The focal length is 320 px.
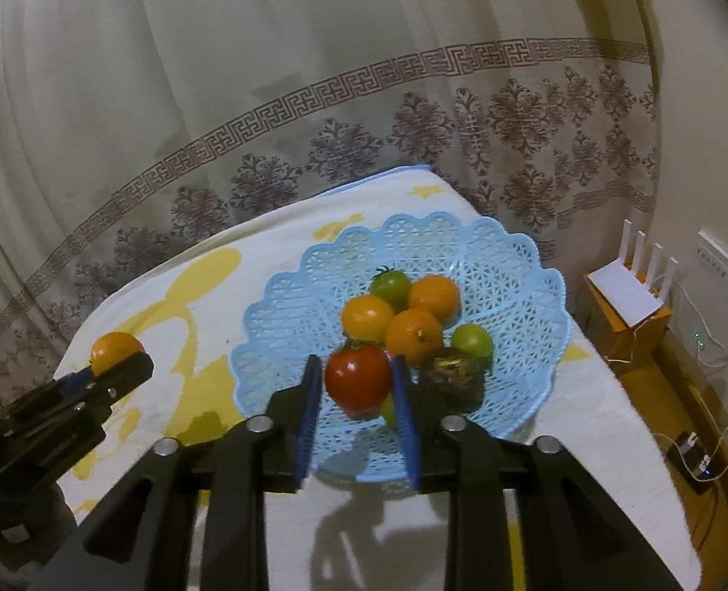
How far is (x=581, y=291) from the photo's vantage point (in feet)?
2.584

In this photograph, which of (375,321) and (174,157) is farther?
(174,157)

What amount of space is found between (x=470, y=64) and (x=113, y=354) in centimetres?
53.9

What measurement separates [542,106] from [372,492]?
1.885ft

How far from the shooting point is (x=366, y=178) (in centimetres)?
51.9

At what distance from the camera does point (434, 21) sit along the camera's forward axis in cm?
32.2

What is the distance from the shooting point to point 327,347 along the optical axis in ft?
0.809

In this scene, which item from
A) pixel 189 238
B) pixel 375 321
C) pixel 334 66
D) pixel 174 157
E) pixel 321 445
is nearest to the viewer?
pixel 321 445

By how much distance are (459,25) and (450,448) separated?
52.3cm

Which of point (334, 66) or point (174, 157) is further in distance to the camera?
point (174, 157)

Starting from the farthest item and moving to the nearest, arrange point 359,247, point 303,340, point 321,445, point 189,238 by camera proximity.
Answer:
1. point 189,238
2. point 359,247
3. point 303,340
4. point 321,445

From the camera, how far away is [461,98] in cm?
39.2

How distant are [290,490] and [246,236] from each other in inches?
19.12

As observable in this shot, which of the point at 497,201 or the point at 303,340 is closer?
the point at 303,340

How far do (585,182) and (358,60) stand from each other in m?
0.609

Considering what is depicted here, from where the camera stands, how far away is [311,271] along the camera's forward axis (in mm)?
267

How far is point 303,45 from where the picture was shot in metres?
0.386

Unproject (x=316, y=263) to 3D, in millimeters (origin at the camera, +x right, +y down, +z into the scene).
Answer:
(-41, -28, 269)

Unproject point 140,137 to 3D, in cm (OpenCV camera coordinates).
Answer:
(-41.0, -28.9, 41.4)

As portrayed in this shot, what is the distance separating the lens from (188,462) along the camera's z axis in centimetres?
6.3

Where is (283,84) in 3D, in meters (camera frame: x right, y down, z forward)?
(-0.132, -0.353, 0.427)

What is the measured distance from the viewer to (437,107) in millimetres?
483

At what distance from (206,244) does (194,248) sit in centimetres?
2.5
